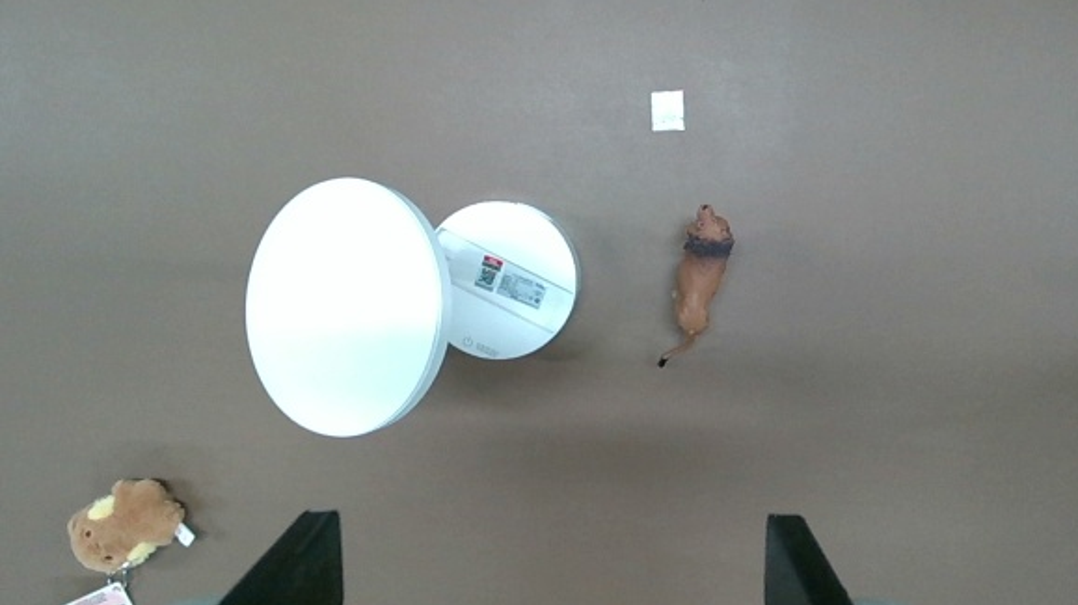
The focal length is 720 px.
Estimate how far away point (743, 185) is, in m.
0.549
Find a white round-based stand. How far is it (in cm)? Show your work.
Position in the image: (358, 296)
Endpoints: (347, 179), (440, 361)
Apparent size = √((440 − 347)² + (361 − 179)²) = 204 px
Physical size ≈ 9.2 cm
Distance = focal length × physical size ÷ apparent size = 720 × 9.2 ÷ 204 = 32.5 cm
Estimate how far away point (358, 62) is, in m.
0.553
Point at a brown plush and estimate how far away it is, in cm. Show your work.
Position in the image: (134, 520)
Endpoints: (103, 497), (146, 555)
Apparent size = √((146 − 103)² + (555 − 497)²) = 72 px
Physical size ≈ 5.6 cm
Distance = focal length × physical size ÷ apparent size = 720 × 5.6 ÷ 72 = 56.0 cm
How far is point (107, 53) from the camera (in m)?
0.559
